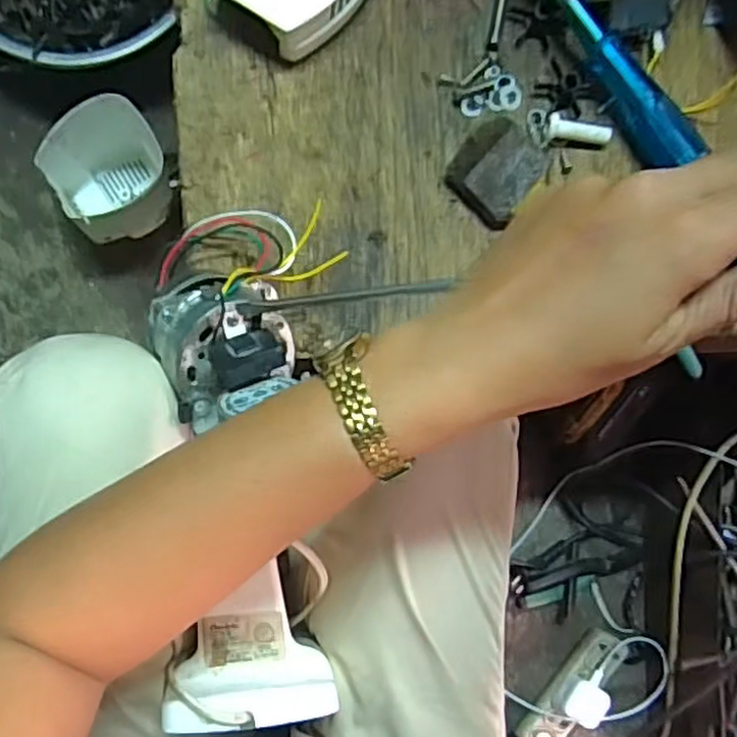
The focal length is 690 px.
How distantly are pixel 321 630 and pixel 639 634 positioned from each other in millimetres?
515

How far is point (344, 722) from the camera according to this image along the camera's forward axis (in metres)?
0.42

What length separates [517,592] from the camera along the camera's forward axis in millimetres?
774

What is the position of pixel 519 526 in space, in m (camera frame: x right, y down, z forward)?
(0.169, 0.192, 0.815)

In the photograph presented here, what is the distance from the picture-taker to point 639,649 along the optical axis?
0.81 metres

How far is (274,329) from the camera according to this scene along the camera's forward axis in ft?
1.30

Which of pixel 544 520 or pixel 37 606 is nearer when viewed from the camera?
pixel 37 606

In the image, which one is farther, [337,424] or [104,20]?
[104,20]

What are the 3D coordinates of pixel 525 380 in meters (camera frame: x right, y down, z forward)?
(0.055, 0.008, 0.268)

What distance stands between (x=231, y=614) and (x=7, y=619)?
0.17 meters

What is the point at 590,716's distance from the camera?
0.74 meters

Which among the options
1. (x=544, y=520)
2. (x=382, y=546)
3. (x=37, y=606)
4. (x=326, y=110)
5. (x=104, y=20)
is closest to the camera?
(x=37, y=606)

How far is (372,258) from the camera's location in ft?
1.60

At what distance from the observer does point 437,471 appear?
0.40 meters

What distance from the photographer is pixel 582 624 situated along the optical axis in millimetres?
800

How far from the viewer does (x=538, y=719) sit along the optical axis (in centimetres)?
75.4

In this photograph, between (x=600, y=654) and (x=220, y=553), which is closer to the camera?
(x=220, y=553)

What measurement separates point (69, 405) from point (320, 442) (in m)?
0.16

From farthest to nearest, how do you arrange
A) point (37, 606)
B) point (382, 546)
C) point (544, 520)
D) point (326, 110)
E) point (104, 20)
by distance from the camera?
point (544, 520), point (104, 20), point (326, 110), point (382, 546), point (37, 606)

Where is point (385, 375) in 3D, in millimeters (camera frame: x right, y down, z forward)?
(4, 6, 269)

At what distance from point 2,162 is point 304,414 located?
678mm

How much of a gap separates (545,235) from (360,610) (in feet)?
0.79

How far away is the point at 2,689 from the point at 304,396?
16.0 centimetres
